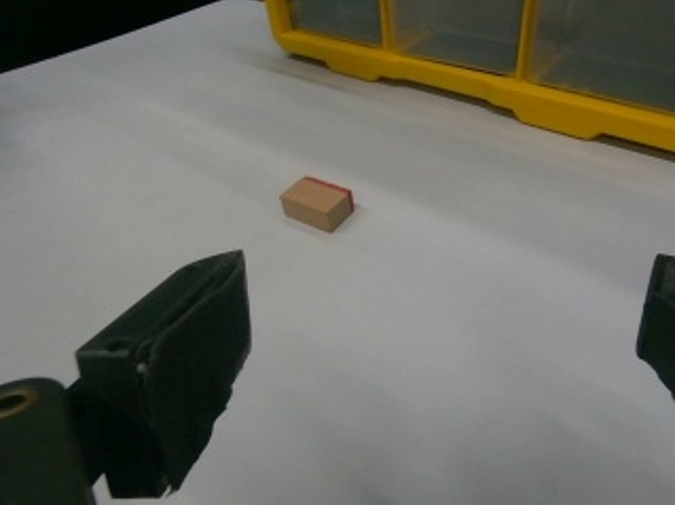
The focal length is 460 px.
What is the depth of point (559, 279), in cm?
22.5
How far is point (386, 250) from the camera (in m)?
0.249
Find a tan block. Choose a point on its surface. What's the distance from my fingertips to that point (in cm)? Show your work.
Where the fingertips would meet: at (433, 277), depth ≈ 11.2 cm
Tan block: at (314, 203), depth ≈ 25.8 cm
Forward = object depth - fingertip depth = 25.8 - 11.2 = 14.6 cm
Right of the fingertips ≈ -5.5 cm
Down from the fingertips ≈ -3.3 cm
Straight-line distance = √(forward² + right² + down²) = √(14.6² + (-5.5)² + (-3.3)²) = 15.9 cm
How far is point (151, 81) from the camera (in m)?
0.444
